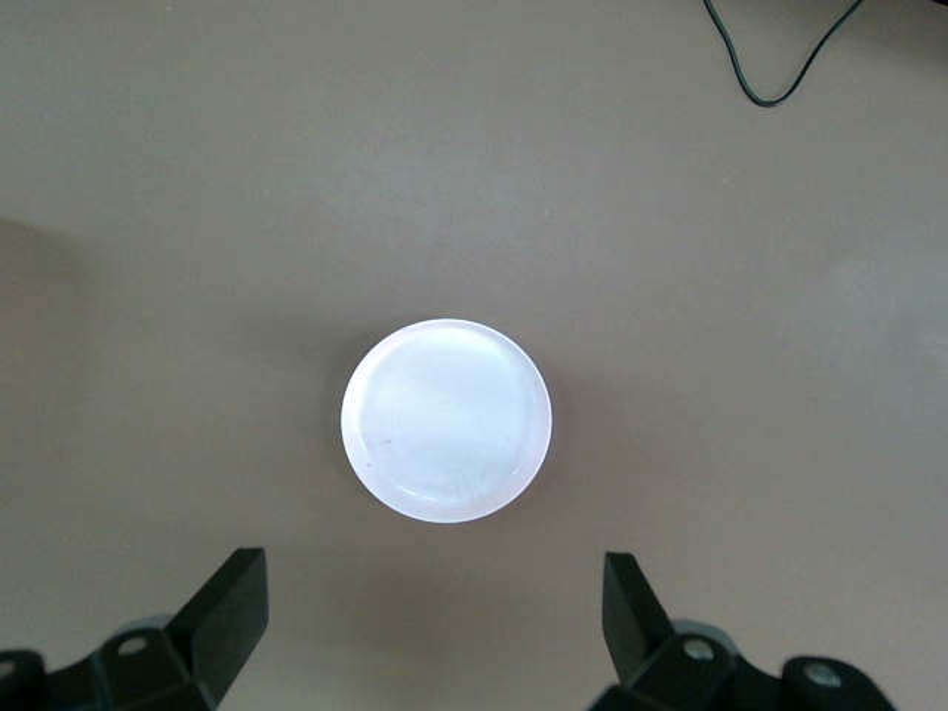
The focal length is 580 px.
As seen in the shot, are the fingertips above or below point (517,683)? Above
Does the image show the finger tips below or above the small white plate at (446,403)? Below
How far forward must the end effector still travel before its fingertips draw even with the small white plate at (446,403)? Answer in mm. 353
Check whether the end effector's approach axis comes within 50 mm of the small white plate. Yes
